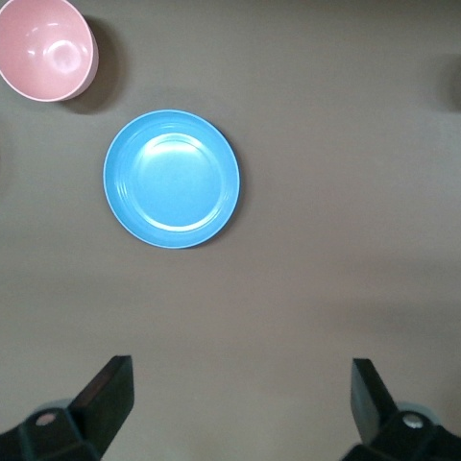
A card covers exactly one half of the image, right or left. Which half must it be if the pink bowl at [42, 40] is hidden? Answer: left
Swinging the camera left or right: which one points it more at the pink bowl at [42, 40]? Answer: left
